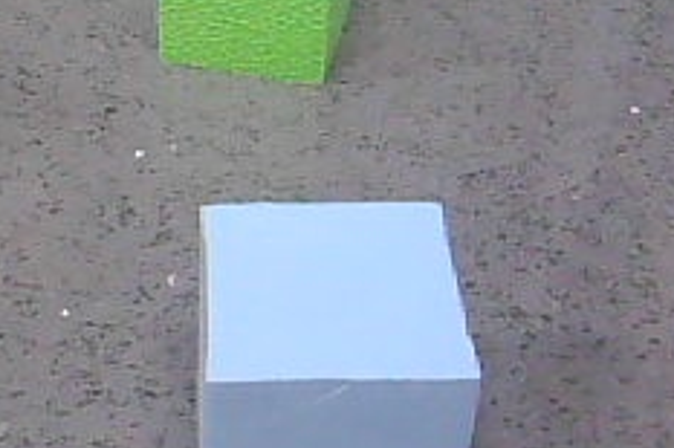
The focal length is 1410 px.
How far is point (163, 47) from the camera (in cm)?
50.2
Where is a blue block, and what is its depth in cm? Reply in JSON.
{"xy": [337, 354], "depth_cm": 30.8}
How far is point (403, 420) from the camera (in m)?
0.31
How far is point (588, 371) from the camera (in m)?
0.40
